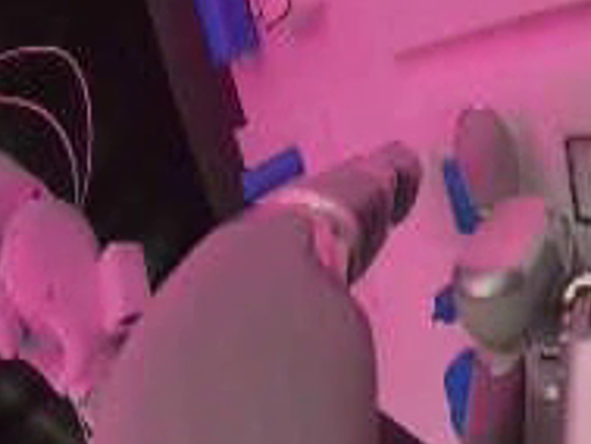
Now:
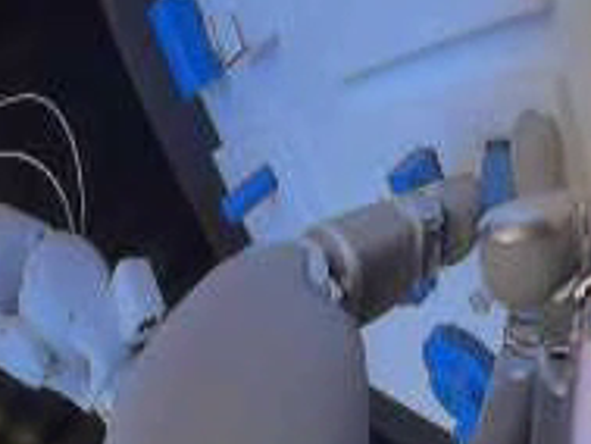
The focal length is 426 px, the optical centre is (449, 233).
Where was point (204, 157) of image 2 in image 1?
[226, 134]
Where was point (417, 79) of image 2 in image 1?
[488, 59]
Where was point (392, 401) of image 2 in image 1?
[394, 425]
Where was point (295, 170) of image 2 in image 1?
[327, 153]
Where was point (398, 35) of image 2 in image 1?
[476, 4]
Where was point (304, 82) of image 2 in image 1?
[352, 55]
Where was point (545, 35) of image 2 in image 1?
out of view
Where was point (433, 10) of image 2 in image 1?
out of view
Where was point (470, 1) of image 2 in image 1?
out of view
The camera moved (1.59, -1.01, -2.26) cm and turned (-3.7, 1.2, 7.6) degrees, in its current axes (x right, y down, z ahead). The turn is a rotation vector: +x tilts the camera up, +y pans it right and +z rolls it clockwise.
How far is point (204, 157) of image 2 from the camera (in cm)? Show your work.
In image 1: (226, 134)
Lens distortion: too large to triangulate
Estimated depth: about 43.5 cm
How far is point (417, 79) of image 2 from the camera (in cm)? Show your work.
In image 1: (488, 59)
Lens distortion: too large to triangulate
Estimated depth: about 16.0 cm
